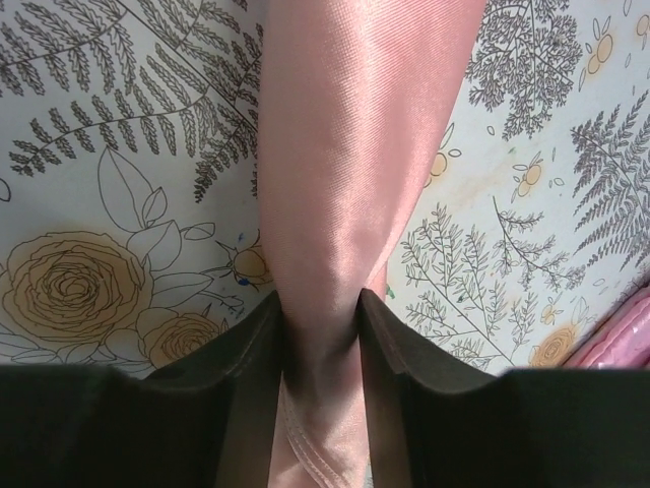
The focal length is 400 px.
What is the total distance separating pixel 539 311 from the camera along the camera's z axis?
247 mm

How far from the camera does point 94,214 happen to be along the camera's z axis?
0.369 ft

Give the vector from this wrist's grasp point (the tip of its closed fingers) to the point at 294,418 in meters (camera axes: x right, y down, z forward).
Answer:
(-0.010, 0.045, 0.001)

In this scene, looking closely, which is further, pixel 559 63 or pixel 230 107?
pixel 559 63

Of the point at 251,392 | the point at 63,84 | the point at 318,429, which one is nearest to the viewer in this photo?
the point at 251,392

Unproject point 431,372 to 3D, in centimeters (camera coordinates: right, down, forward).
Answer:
(2.0, 2.3, 7.5)

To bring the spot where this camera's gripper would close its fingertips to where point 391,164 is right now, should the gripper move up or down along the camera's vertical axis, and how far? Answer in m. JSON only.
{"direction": "up", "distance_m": 0.045}

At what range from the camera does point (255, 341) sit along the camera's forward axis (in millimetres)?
95

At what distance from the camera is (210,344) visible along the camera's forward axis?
0.093 m

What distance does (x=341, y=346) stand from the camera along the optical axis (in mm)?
139

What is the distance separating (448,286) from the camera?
0.643ft

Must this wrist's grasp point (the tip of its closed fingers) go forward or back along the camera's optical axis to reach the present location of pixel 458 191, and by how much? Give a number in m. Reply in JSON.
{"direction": "forward", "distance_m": 0.022}

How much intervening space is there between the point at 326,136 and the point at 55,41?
2.69 inches

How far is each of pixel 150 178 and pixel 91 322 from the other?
0.051 metres

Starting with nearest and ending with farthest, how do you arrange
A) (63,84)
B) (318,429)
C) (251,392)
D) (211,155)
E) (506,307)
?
1. (251,392)
2. (63,84)
3. (211,155)
4. (318,429)
5. (506,307)

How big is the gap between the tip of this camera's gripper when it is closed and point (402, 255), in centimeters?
4.5

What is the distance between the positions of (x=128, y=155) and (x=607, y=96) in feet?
0.689

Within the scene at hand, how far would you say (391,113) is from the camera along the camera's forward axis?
11.6 centimetres

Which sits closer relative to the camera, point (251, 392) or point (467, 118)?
point (251, 392)

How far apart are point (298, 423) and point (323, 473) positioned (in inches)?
1.12

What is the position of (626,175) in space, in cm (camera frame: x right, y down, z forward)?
(17.1, -4.2, 22.5)

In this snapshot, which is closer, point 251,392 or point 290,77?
point 251,392

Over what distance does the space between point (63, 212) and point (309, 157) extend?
69 mm

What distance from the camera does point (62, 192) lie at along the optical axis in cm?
10.6

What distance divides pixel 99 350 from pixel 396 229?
10.7 centimetres

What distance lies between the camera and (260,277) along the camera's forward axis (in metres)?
0.146

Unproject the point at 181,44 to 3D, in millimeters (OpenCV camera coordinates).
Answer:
(-38, -54, 104)
